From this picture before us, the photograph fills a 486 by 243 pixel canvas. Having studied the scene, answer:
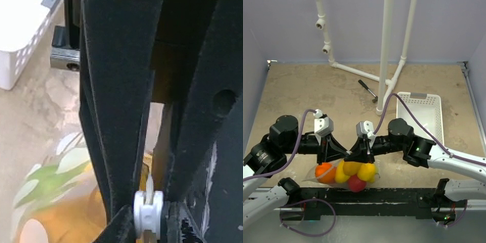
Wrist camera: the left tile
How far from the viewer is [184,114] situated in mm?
135

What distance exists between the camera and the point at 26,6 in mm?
531

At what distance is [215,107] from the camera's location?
0.135m

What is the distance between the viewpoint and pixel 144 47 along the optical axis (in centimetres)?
12.3

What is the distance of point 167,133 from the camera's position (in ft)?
0.476

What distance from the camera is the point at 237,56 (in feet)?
0.404

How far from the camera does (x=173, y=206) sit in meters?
0.136

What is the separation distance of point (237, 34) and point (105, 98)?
4.3 cm

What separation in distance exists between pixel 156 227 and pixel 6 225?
12.13 inches

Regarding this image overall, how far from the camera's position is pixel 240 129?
50.6 cm

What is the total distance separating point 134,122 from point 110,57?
0.074ft

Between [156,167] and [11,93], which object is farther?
[11,93]

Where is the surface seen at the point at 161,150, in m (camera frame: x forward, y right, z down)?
(0.151, 0.014, 0.010)

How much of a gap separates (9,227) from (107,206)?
0.277 m

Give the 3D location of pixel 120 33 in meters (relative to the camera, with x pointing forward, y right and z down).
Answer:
(0.121, 0.000, -0.024)

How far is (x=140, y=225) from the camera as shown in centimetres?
12.7

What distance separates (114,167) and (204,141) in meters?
0.030

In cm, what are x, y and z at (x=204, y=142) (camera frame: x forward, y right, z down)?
(14.1, 2.7, 0.7)

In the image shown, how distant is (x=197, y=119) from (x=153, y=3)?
40mm
